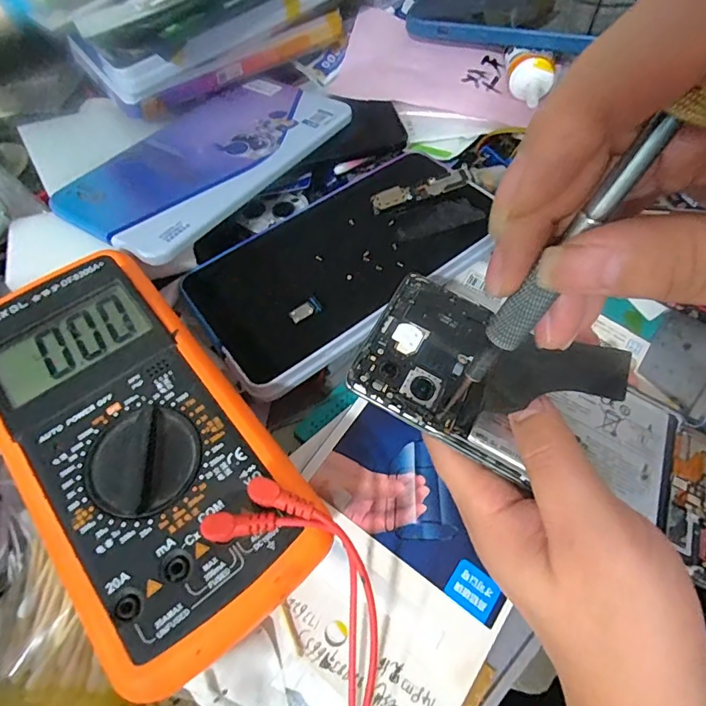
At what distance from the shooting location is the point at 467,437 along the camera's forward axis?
19.0 cm

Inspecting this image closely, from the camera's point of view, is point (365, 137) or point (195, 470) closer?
point (195, 470)

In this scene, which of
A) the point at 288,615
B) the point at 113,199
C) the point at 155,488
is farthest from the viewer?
the point at 113,199

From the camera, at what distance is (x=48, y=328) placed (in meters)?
0.213

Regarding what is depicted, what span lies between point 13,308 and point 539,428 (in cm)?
23.8

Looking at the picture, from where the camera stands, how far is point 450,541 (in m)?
0.218

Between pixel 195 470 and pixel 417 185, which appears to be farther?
pixel 417 185

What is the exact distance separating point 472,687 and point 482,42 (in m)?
0.406

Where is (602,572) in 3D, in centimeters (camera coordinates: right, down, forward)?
(7.9, 7.0, 14.8)

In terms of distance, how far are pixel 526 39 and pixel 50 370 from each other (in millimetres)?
368

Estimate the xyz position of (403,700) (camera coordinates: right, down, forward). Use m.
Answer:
(0.021, 0.144, 0.194)

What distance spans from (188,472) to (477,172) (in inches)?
9.80

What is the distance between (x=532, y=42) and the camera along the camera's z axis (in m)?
0.333

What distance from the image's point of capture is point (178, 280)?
0.271m

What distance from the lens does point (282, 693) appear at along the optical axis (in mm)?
200

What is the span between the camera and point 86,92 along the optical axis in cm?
34.3

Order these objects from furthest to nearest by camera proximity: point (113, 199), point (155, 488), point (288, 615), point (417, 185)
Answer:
point (417, 185) → point (113, 199) → point (288, 615) → point (155, 488)

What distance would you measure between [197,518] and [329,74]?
1.141 feet

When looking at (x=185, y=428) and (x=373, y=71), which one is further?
(x=373, y=71)

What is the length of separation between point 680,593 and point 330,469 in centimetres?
14.5

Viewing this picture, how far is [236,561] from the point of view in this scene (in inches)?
6.56

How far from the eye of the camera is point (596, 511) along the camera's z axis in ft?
0.506

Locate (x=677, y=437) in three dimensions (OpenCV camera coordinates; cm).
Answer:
(14.5, 3.8, 20.9)
